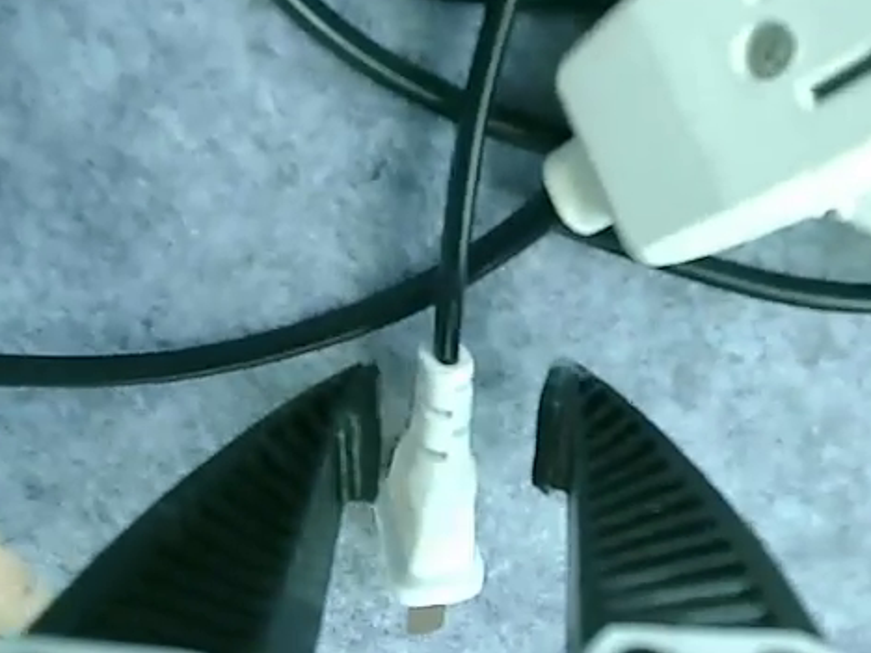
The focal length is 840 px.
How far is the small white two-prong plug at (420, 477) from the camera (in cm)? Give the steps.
Actual size ≈ 1.4 cm
Endpoints: (384, 479), (477, 475)
Apparent size = sqrt((477 - 384)^2 + (479 - 475)^2) = 93 px
Depth = focal length * actual size / apparent size = 840 * 1.4 / 93 = 12.6 cm
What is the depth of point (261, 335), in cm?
13.2
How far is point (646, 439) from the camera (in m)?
0.107
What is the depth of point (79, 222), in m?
0.126
